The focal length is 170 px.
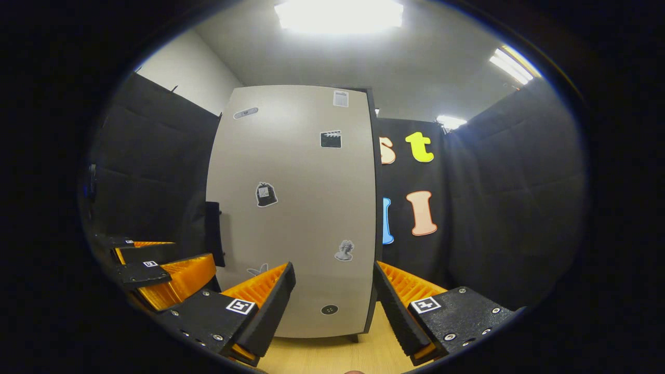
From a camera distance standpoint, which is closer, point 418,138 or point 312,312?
point 312,312

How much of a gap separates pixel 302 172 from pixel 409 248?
0.830 metres

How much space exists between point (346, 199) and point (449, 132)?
1.348 meters

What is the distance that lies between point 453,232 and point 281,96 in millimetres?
1148

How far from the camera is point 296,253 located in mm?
286

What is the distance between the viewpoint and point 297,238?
29.1 centimetres

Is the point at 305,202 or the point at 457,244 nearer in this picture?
the point at 305,202

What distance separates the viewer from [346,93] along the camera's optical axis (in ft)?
1.170

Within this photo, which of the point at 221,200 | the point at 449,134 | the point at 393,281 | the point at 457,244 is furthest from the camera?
the point at 449,134

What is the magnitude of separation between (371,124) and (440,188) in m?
0.889

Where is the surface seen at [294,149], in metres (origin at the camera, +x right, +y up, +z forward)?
(-0.075, 0.093, 0.310)

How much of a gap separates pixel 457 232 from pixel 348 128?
0.970 meters

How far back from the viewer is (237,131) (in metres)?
0.286

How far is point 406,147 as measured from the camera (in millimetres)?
1132

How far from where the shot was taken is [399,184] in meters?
1.003

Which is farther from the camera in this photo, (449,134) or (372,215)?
(449,134)

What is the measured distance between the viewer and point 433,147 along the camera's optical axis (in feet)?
3.641

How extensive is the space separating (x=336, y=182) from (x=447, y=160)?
3.775ft

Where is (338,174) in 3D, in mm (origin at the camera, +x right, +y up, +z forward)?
(11, 36, 323)

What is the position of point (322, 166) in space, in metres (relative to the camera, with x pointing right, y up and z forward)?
(-0.019, 0.054, 0.318)

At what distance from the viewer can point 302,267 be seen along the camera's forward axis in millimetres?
285

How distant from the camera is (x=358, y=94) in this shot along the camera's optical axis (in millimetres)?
366

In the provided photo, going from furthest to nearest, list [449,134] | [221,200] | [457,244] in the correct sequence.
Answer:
[449,134] → [457,244] → [221,200]
